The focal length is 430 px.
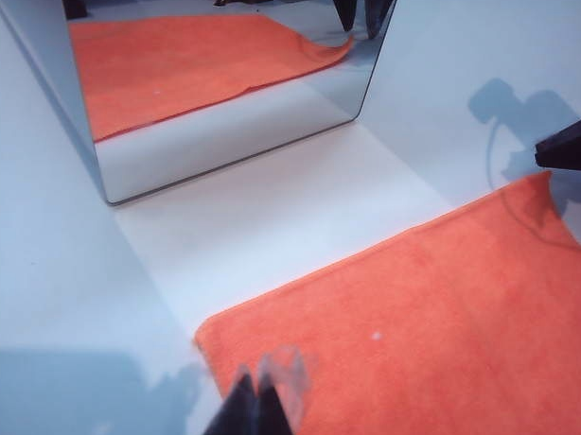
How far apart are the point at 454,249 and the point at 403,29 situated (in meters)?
0.241

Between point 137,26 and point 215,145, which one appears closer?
point 137,26

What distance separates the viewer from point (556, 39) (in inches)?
20.59

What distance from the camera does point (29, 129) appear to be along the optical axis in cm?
24.7

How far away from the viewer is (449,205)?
322mm

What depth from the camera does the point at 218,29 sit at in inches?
7.79

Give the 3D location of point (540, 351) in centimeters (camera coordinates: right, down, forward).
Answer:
(15.9, 8.5, 27.1)

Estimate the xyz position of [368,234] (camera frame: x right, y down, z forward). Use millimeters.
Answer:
(52, 12, 284)

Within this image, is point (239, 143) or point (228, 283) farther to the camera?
point (239, 143)

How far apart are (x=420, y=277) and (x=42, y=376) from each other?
213 mm

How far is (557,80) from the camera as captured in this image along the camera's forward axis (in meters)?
0.472

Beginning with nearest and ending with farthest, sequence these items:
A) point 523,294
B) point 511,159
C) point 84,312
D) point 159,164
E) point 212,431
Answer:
point 212,431, point 84,312, point 159,164, point 523,294, point 511,159

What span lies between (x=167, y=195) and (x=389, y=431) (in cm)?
17.6

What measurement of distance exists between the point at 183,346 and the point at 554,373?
0.741 ft

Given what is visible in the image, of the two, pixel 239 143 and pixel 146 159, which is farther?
pixel 239 143

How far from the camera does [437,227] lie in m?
0.303

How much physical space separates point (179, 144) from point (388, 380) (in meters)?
0.171

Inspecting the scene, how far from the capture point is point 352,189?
11.79 inches

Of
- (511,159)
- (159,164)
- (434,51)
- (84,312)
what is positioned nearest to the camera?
(84,312)

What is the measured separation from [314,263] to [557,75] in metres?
0.405

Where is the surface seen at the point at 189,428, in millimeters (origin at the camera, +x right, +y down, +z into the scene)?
(-46, 97, 198)

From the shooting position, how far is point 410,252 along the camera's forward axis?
284 mm

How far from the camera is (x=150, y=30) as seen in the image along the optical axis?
7.18 inches
